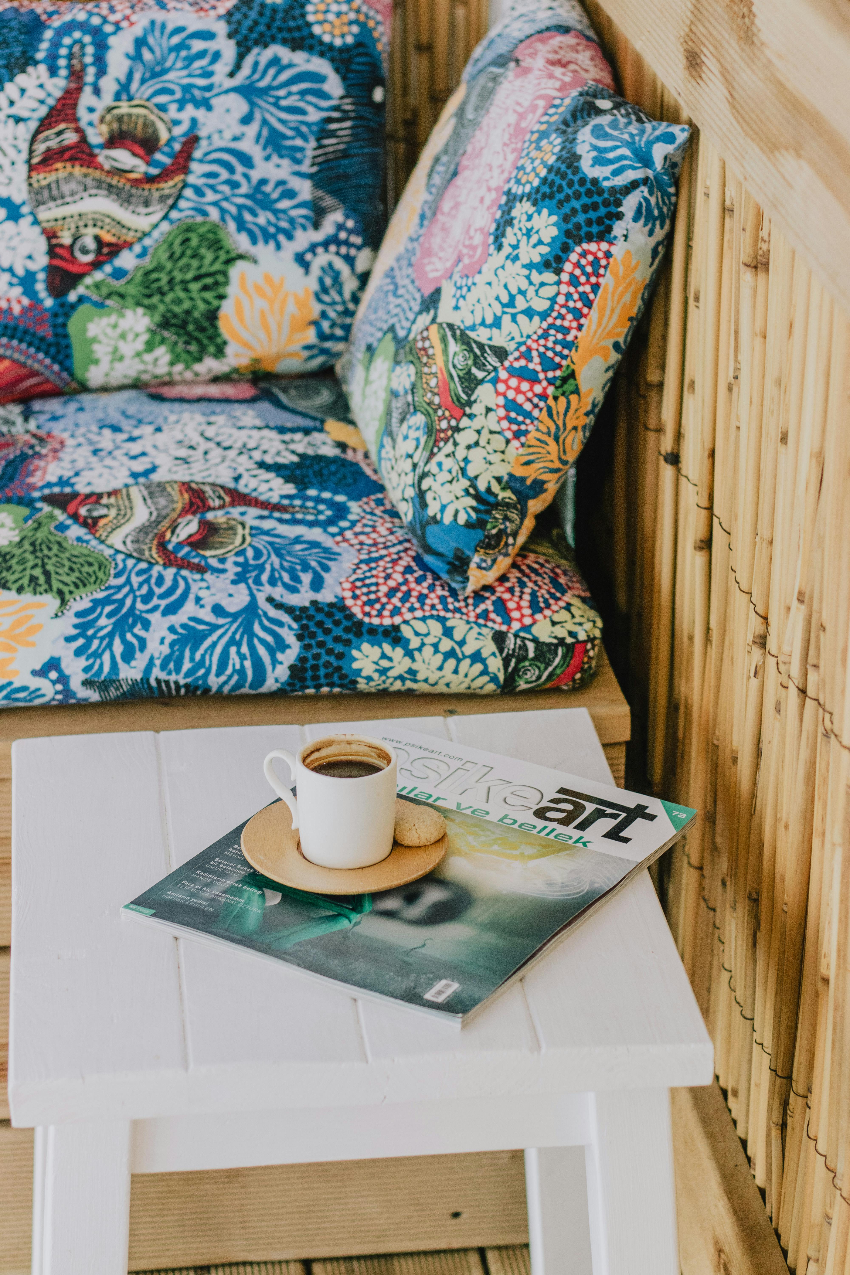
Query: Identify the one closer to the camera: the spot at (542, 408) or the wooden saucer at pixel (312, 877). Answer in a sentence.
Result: Looking at the spot at (542, 408) and the wooden saucer at pixel (312, 877), what sits nearer the lens is the wooden saucer at pixel (312, 877).
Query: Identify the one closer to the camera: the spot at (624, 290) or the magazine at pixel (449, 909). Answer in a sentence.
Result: Looking at the spot at (624, 290) and the magazine at pixel (449, 909), what sits nearer the lens is the magazine at pixel (449, 909).
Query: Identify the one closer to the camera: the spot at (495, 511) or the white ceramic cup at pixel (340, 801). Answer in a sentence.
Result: Looking at the spot at (495, 511) and the white ceramic cup at pixel (340, 801), what sits nearer the lens is the white ceramic cup at pixel (340, 801).
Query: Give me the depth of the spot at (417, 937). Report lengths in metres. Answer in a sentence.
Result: From the viewpoint of this photo, the spot at (417, 937) is 1.003 m away.
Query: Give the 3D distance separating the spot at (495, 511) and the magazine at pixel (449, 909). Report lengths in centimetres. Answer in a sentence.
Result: Measured point to point, the spot at (495, 511) and the magazine at pixel (449, 909) are 38.4 cm apart.
